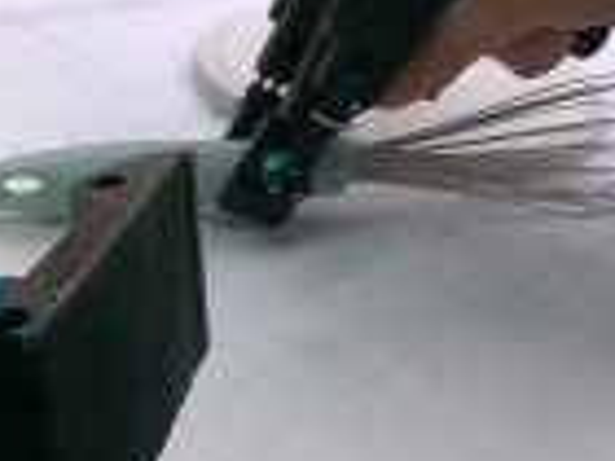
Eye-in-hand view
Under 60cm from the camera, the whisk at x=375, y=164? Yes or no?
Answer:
Yes.
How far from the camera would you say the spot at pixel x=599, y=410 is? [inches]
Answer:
About 10.9in.
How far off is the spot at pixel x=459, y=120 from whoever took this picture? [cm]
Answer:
About 42.3cm.
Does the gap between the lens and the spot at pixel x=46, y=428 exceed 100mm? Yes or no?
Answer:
No.
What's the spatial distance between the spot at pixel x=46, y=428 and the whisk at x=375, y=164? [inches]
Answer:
About 12.6in.
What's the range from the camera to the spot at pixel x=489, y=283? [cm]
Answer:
About 33.1cm.
